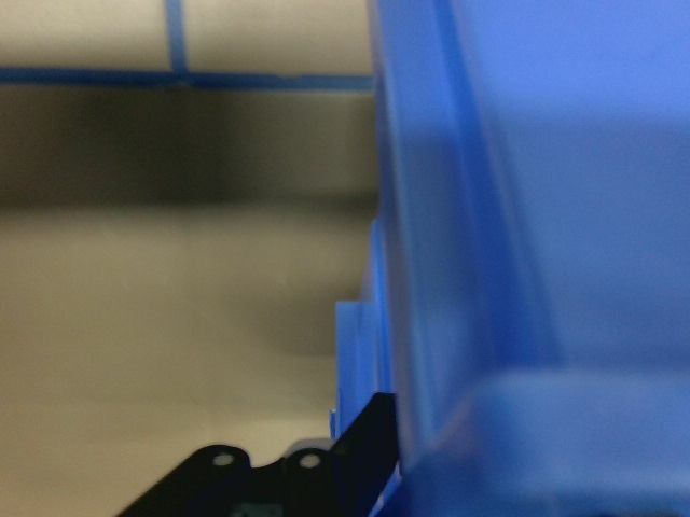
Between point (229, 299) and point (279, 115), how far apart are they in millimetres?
137

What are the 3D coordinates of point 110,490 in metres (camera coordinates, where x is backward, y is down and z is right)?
(-0.425, 0.198, -0.204)

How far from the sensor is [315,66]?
0.995ft

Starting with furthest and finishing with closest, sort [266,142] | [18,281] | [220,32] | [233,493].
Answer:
[18,281], [266,142], [220,32], [233,493]

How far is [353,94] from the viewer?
31.0 cm

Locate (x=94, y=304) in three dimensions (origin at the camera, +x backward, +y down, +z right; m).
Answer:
(-0.358, 0.033, -0.183)

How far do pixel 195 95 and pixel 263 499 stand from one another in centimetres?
26.7

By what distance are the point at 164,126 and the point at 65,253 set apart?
116 millimetres

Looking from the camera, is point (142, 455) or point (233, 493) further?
point (142, 455)

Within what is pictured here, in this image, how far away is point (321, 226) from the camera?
0.34 meters

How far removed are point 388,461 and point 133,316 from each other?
0.30 metres

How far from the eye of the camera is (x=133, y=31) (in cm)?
29.1

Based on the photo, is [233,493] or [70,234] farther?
[70,234]

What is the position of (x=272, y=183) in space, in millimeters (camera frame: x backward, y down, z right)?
(-331, -50, -51)

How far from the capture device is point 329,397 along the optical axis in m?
0.40

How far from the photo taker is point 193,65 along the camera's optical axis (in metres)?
0.30

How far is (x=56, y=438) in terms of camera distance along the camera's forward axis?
402 mm

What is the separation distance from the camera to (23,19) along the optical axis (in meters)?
0.29

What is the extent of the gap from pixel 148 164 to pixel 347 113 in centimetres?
13.3

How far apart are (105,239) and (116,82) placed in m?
0.10

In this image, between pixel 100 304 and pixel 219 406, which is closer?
pixel 100 304

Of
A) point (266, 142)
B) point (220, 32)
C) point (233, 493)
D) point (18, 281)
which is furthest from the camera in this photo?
point (18, 281)

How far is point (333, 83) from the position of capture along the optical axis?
1.008 ft
